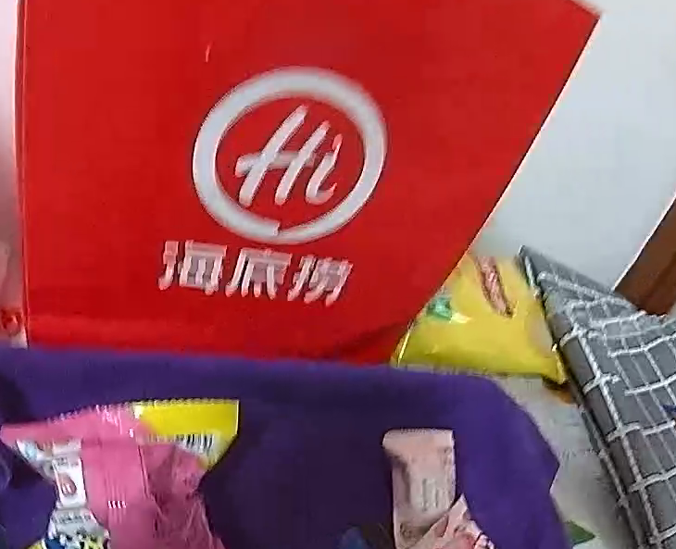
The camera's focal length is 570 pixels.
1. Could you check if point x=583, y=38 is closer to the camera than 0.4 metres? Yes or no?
yes
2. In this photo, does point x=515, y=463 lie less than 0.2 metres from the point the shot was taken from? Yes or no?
no
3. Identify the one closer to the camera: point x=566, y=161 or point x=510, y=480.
point x=510, y=480
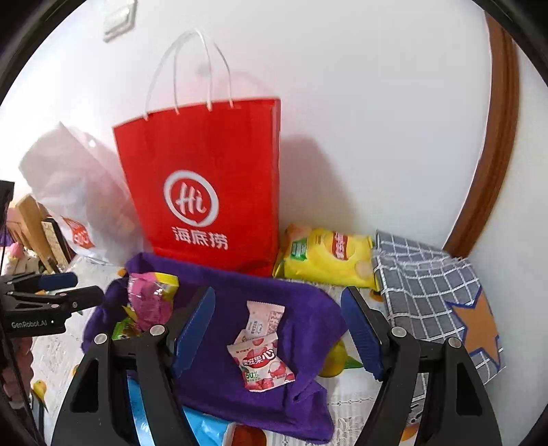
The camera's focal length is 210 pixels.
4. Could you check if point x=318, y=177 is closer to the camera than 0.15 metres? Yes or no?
no
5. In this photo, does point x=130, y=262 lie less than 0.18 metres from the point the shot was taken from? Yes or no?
no
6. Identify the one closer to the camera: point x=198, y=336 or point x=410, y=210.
point x=198, y=336
